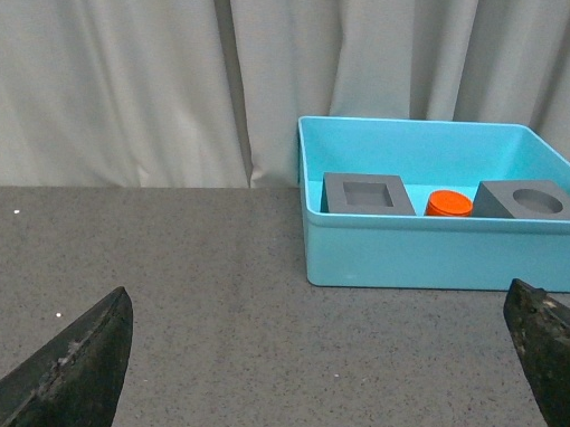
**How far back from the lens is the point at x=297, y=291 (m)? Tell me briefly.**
The camera sees the point at x=297, y=291 at a depth of 0.477 meters.

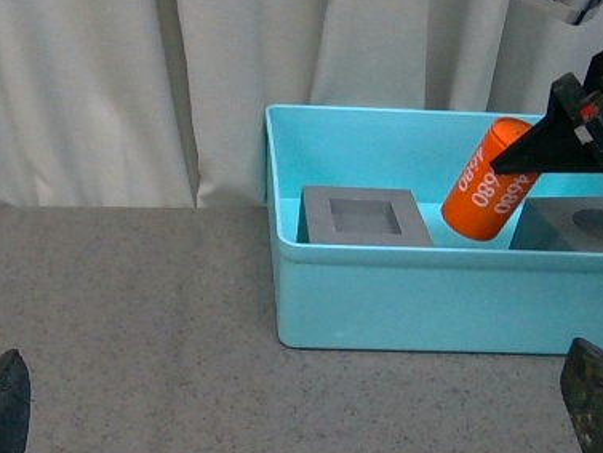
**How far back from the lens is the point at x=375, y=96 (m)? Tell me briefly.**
The camera sees the point at x=375, y=96 at a depth of 0.626 meters.

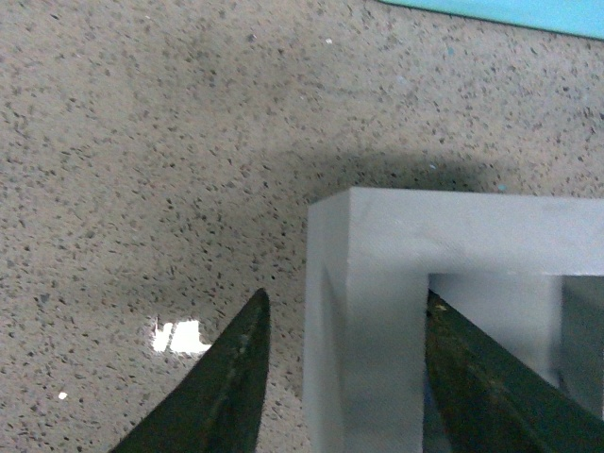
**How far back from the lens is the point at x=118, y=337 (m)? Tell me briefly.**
The camera sees the point at x=118, y=337 at a depth of 0.154 meters.

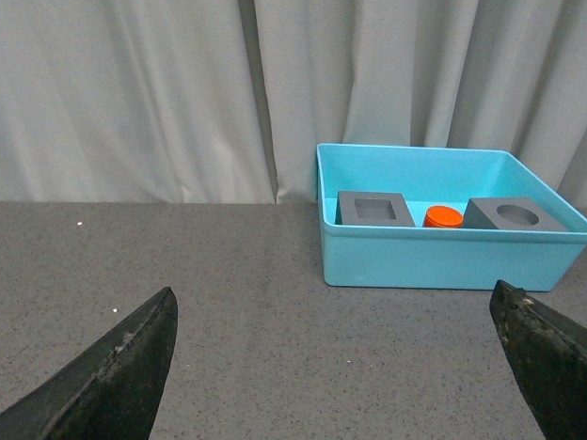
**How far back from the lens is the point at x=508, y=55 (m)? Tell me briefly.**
The camera sees the point at x=508, y=55 at a depth of 0.549 meters.

